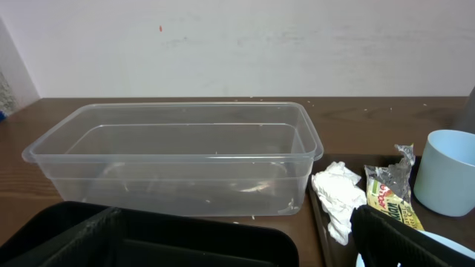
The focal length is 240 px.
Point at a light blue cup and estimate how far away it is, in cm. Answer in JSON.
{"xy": [444, 186], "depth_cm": 26.6}
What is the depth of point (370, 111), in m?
0.54
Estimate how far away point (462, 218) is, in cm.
28.4
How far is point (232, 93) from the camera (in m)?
0.61
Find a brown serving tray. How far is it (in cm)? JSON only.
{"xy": [453, 227], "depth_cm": 27.4}
